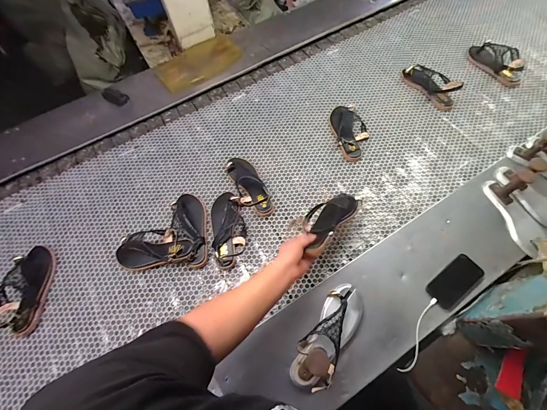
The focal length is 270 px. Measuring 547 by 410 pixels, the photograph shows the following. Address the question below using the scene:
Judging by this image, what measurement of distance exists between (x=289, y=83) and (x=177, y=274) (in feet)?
2.774

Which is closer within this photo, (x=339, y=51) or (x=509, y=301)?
(x=509, y=301)

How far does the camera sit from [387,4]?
123.9 cm

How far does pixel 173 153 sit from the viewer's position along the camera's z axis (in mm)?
974

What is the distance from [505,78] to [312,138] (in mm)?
811

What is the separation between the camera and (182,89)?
1065 millimetres

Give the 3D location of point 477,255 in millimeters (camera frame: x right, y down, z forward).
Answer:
(564, 140, 722)

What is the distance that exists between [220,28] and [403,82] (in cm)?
84.7

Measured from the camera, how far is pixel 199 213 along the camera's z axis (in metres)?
0.834

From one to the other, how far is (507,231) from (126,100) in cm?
137.3

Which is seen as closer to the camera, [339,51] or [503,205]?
[503,205]

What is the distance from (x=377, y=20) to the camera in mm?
1219

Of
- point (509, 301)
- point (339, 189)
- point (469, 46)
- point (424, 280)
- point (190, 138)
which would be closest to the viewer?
point (509, 301)

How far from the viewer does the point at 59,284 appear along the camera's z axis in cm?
78.2

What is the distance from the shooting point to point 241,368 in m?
0.630

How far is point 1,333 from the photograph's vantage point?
71.8 cm

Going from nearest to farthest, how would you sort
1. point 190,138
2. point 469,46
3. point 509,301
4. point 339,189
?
point 509,301, point 339,189, point 190,138, point 469,46

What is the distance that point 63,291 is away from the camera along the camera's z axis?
0.779m

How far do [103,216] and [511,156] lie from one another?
133.2cm

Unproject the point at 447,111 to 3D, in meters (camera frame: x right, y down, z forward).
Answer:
(0.641, -0.345, 0.969)

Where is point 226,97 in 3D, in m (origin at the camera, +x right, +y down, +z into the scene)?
(-0.188, -0.427, 1.067)

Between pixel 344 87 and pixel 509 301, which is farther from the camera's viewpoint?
pixel 344 87

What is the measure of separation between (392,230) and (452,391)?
40.9cm
